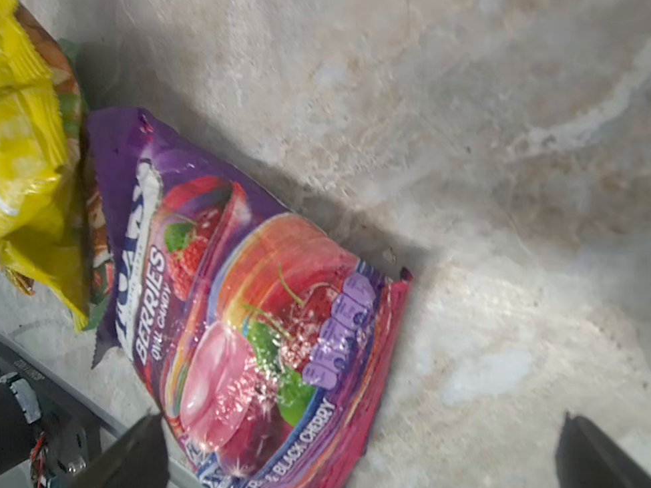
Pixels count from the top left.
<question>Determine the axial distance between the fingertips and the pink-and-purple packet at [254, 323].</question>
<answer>about 5.7 centimetres</answer>
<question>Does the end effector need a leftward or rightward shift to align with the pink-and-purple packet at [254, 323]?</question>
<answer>left</answer>
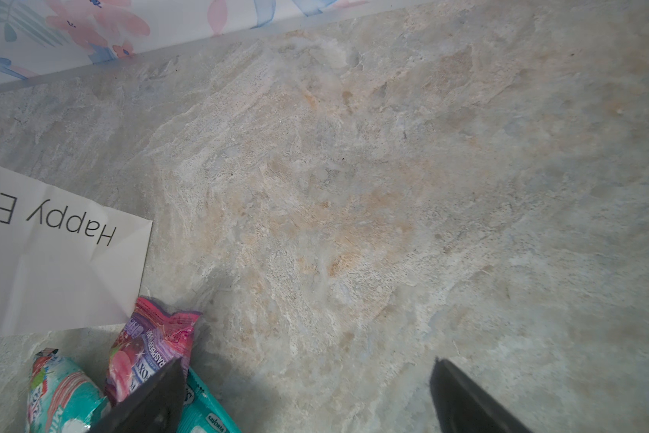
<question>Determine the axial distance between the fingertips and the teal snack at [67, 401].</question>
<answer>about 7.1 centimetres</answer>
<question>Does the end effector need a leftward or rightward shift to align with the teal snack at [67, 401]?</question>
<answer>left</answer>
